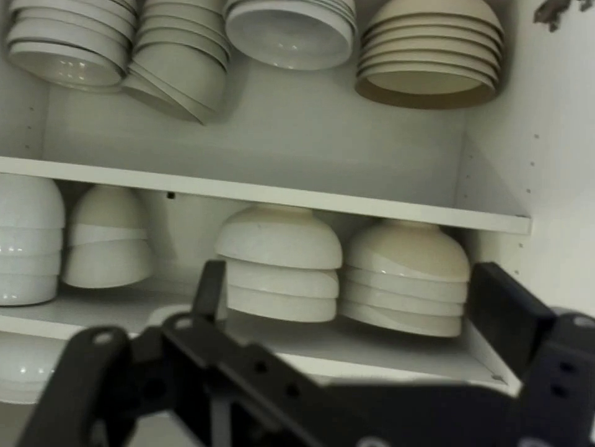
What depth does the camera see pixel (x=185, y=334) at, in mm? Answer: 109 mm from the camera.
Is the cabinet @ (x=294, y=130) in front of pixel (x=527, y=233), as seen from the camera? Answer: no
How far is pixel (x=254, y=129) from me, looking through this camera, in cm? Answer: It's 79.5 cm away.
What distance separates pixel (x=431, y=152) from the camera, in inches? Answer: Somewhere near 31.6 in.
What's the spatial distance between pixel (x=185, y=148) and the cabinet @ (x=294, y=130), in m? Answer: About 0.195 m.
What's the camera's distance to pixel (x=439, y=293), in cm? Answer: About 63.3 cm.
